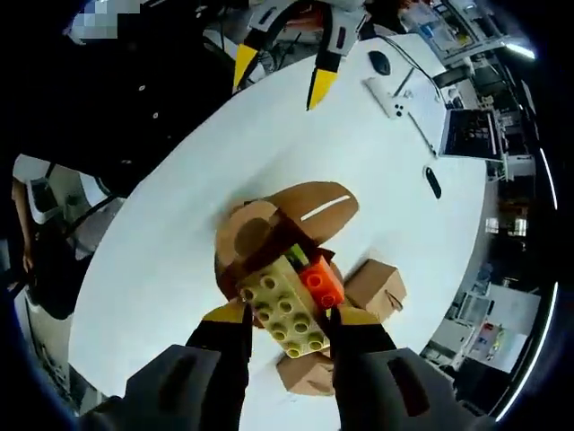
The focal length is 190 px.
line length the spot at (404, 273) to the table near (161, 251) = 22.3 in
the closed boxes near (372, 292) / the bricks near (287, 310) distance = 10.8 in
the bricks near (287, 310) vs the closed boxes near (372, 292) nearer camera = the bricks
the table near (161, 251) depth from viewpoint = 9.8 in
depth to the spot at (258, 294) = 3.7 in
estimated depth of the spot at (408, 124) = 17.0 in
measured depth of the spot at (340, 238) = 14.1 in
